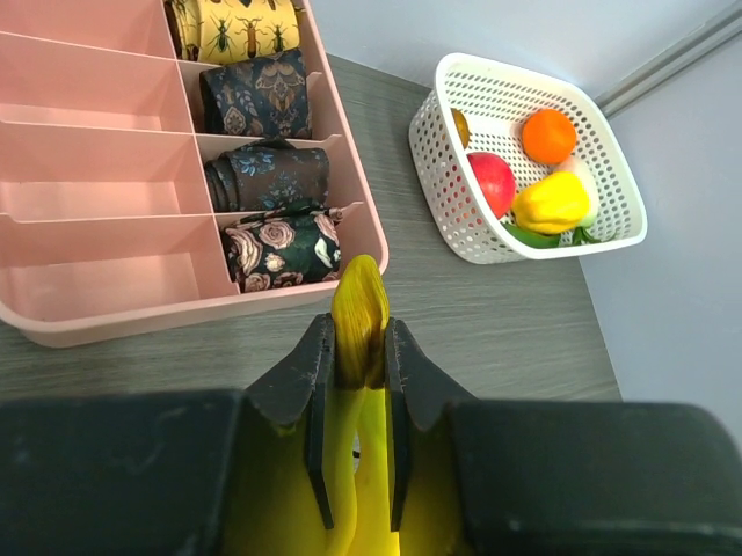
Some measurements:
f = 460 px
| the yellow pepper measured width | 9.0 centimeters. |
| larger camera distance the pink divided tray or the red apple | The red apple. |
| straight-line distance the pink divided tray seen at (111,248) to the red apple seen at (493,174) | 34.5 centimeters. |
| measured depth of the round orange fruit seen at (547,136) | 61.7 centimeters. |
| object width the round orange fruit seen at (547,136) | 7.6 centimeters. |
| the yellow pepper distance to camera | 54.1 centimeters. |
